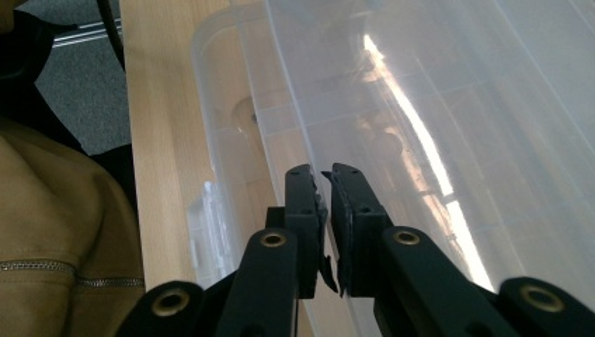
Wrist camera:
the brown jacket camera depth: 10.0 inches
